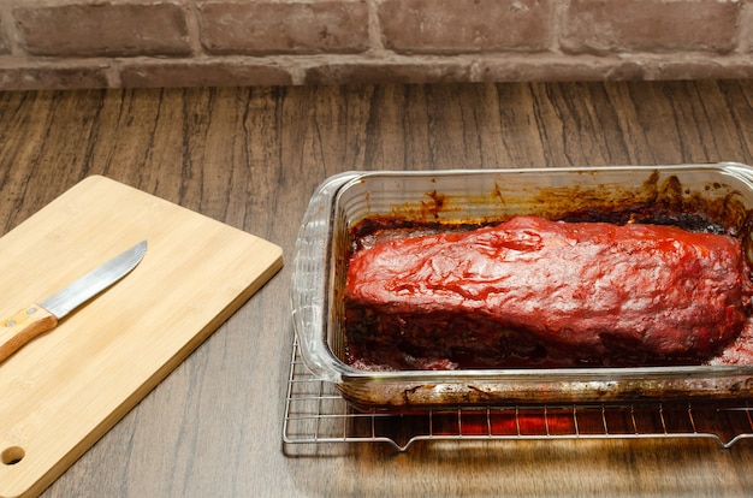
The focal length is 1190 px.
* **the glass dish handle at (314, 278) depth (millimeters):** 826
